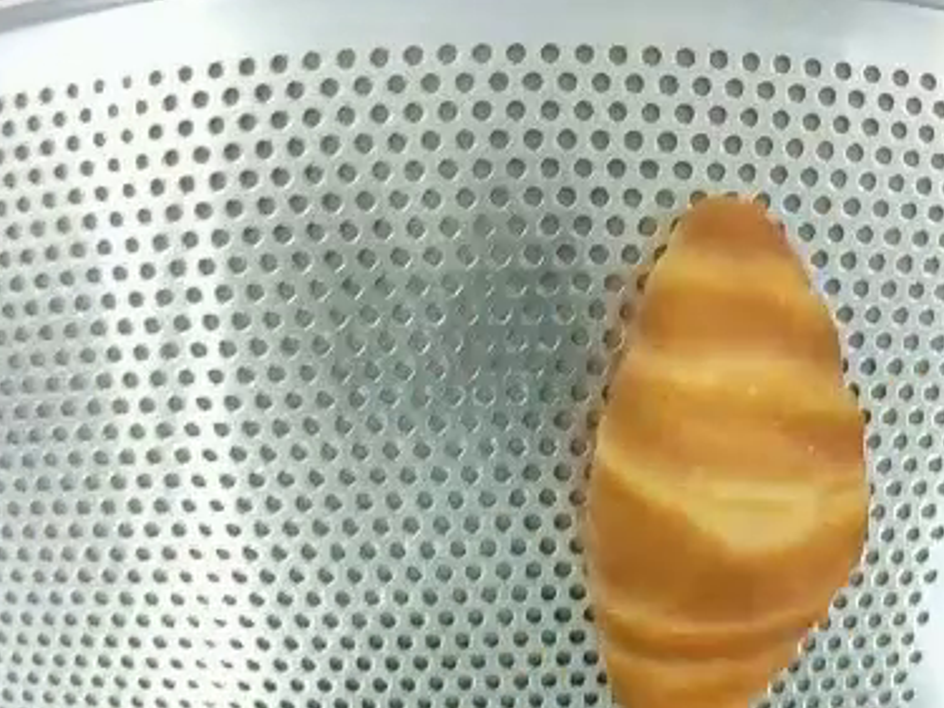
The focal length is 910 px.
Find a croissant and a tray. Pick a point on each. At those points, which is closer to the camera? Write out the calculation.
Croissant: pixel (723, 479), depth ≈ 19.1 cm
Tray: pixel (142, 364), depth ≈ 21.8 cm
Comparison: 19.1 < 21.8
Closer: croissant
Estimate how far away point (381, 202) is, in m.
0.209
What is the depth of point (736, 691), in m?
0.220
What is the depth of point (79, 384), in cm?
22.1
